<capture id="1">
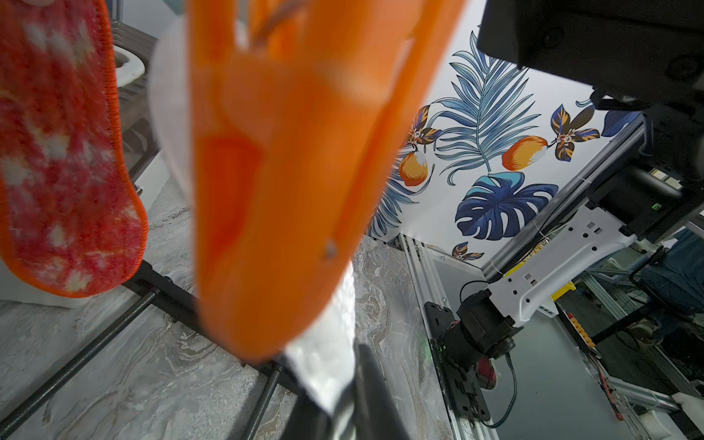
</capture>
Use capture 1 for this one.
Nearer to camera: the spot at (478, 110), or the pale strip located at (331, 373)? Looks like the pale strip located at (331, 373).
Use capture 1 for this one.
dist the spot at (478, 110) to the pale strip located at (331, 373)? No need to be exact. Looks like 0.64 meters.
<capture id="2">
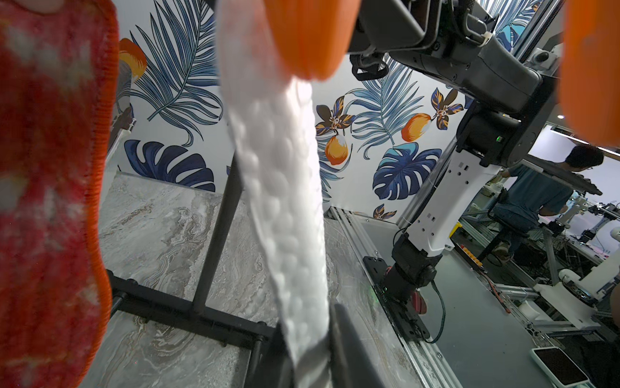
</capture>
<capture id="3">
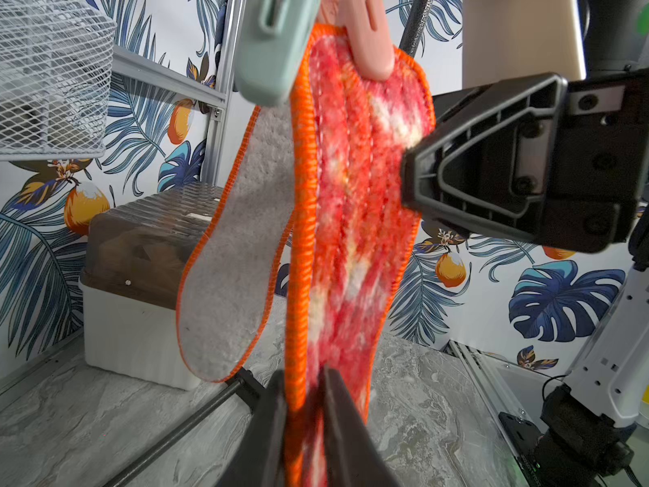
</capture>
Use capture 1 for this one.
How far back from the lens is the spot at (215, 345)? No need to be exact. It's 0.37 meters away.
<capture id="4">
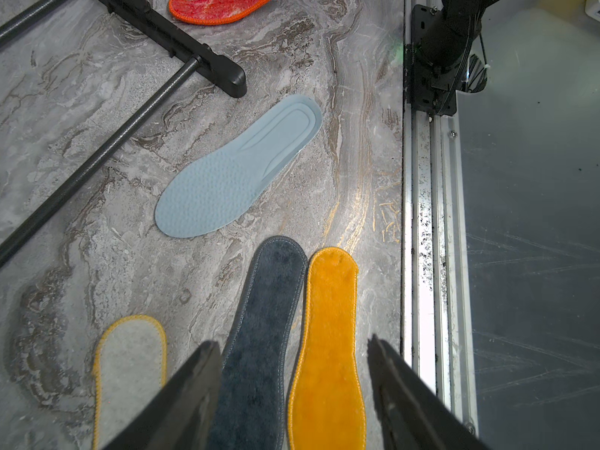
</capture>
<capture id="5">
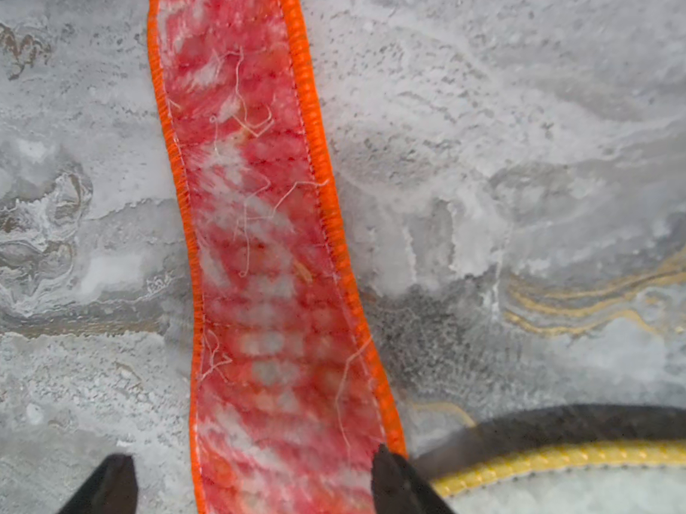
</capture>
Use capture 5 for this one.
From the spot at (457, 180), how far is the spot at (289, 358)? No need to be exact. Estimated: 0.07 meters.
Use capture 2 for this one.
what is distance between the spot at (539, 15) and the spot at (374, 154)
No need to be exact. Roughly 0.55 meters in a straight line.
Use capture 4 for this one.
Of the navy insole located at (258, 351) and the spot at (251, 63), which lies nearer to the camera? The navy insole located at (258, 351) is nearer the lens.
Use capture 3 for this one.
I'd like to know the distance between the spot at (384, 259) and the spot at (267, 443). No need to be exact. Close to 0.06 meters.
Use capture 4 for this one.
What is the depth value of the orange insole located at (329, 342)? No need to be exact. Depth: 0.28 meters.
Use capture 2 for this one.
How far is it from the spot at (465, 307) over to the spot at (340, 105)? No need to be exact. I get 0.62 meters.
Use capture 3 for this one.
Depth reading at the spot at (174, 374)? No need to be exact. The depth is 0.37 meters.
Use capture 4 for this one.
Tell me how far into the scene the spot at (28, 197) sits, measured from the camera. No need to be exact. It's 0.26 meters away.
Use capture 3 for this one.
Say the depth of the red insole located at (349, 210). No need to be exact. It's roughly 0.09 meters from the lens.
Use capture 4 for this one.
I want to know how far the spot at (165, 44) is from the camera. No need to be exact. Its depth is about 0.32 meters.
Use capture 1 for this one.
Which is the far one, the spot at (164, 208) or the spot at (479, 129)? It would be the spot at (479, 129).
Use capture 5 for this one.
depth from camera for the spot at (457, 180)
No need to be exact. Its depth is about 0.12 meters.
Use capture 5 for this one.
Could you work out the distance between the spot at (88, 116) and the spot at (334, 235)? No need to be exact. Best guess: 0.11 meters.
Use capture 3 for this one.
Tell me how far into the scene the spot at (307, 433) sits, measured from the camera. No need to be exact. Around 0.08 meters.
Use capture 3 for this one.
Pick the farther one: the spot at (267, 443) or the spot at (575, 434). Looks like the spot at (575, 434).
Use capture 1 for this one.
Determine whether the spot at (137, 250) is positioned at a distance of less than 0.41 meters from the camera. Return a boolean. true
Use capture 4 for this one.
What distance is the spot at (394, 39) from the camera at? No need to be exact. Roughly 0.40 meters from the viewpoint.
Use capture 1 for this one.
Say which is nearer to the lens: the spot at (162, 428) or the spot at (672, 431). The closer one is the spot at (162, 428).
